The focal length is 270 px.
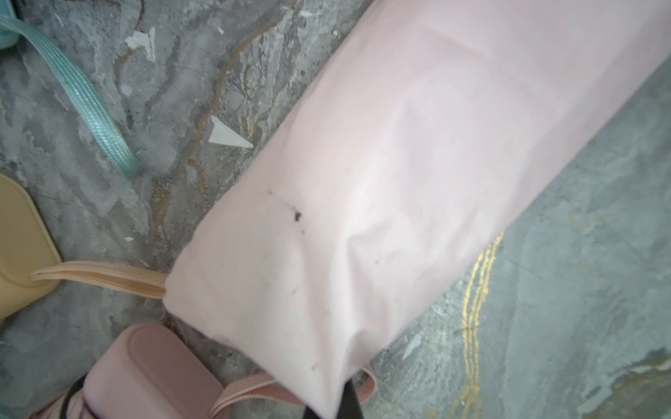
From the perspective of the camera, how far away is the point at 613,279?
0.337 ft

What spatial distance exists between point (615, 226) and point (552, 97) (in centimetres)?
5.7

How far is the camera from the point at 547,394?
0.11m

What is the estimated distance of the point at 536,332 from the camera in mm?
105

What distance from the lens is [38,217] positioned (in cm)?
11.4

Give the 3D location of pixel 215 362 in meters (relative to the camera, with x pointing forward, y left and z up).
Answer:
(0.114, 0.053, -0.064)

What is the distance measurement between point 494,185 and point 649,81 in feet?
0.23

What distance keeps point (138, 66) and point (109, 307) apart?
99 mm

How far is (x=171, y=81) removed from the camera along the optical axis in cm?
11.0

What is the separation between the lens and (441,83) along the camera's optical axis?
7.8 cm

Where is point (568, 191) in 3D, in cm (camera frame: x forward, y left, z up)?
(10.2, -8.7, 0.6)

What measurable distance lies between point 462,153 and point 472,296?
0.06m

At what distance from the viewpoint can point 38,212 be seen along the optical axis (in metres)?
0.12

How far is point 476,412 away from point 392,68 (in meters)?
0.13

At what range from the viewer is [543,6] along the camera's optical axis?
0.264ft

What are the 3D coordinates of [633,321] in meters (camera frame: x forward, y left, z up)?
(0.103, -0.115, -0.041)

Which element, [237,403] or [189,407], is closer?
[189,407]

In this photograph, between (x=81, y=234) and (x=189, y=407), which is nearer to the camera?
(x=189, y=407)

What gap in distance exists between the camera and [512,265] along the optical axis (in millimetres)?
105
